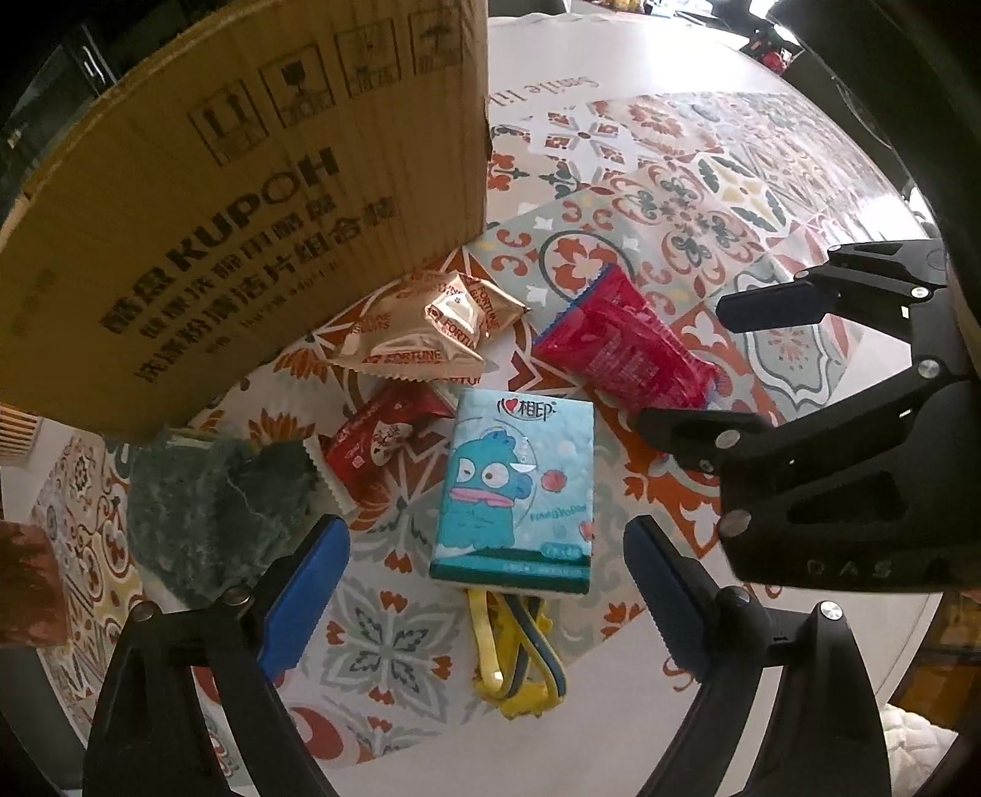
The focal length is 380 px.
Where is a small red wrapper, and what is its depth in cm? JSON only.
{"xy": [352, 458], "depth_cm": 14.2}
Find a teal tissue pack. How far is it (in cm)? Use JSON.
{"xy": [515, 510], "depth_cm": 11.8}
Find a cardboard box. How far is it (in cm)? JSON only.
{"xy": [294, 153], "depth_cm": 8.3}
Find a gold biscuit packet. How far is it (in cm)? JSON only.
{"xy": [423, 330], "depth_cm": 12.4}
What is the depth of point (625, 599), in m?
0.14
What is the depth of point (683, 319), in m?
0.18
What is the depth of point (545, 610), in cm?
14.5
